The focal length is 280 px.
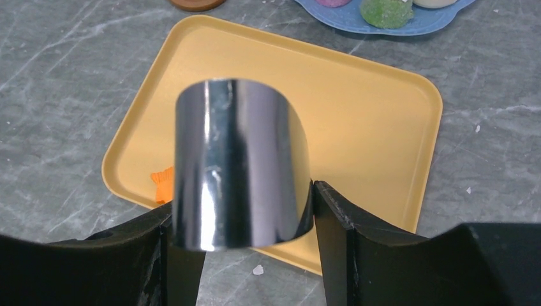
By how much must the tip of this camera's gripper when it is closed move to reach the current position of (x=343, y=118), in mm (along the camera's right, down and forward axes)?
(77, -53, 142)

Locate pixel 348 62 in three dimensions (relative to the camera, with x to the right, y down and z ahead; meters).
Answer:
(0.080, -0.098, 0.303)

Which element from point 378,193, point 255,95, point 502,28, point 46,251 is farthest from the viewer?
point 502,28

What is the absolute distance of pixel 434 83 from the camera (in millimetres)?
301

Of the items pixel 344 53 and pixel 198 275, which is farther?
pixel 344 53

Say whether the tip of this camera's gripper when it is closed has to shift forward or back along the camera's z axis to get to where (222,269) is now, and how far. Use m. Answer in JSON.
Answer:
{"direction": "forward", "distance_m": 0.110}

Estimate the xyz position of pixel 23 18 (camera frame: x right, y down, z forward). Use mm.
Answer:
(-319, -168, 348)

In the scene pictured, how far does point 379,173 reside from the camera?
27.5 cm

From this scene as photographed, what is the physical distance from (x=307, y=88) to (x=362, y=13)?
10.9 centimetres

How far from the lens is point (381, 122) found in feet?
0.94

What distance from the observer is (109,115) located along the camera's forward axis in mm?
307

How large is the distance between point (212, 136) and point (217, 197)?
1.9cm

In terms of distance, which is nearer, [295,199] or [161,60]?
[295,199]

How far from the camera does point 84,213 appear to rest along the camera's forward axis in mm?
280

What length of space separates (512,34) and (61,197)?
0.53m

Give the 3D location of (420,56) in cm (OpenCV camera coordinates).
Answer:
(16.4, -10.8, 31.0)

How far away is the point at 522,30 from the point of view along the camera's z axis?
313mm

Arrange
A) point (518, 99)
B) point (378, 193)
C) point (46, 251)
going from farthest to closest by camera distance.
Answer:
1. point (518, 99)
2. point (378, 193)
3. point (46, 251)

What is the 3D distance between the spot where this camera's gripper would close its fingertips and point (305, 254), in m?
0.14

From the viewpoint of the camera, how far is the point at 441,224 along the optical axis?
0.26 meters

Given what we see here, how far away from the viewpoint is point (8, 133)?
30.7 cm

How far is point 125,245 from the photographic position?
6.4 centimetres

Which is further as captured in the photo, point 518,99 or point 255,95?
point 518,99

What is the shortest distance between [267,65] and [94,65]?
20.6cm

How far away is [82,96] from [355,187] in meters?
0.32

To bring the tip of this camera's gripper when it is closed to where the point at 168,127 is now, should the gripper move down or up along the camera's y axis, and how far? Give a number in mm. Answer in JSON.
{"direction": "up", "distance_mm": 45}

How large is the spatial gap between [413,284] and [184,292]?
8.3 cm
